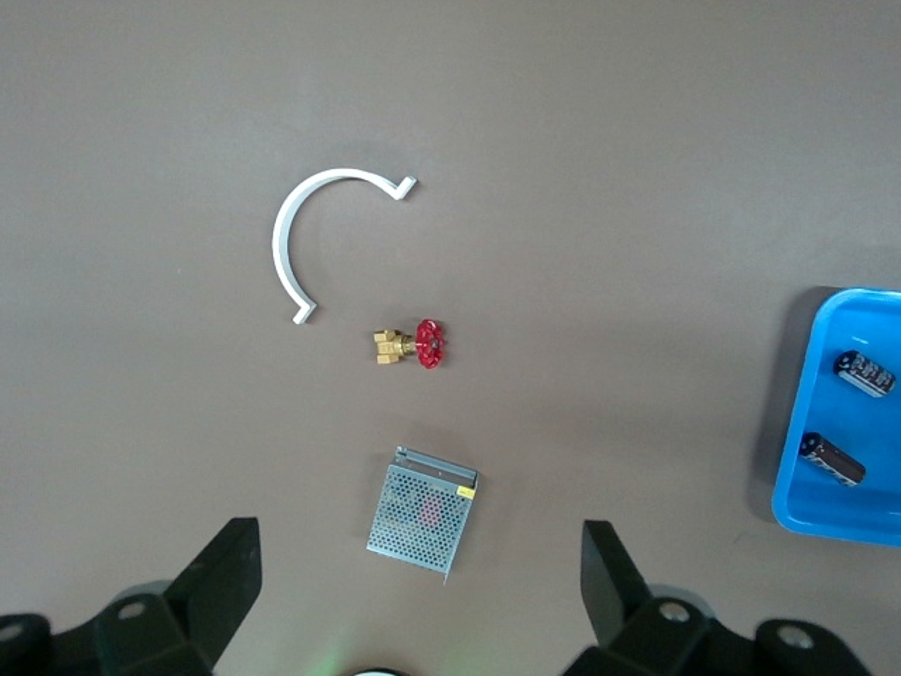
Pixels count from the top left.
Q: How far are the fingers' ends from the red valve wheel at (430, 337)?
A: about 40.5 centimeters
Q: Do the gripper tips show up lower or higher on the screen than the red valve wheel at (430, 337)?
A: lower
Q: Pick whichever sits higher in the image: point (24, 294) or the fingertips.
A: point (24, 294)
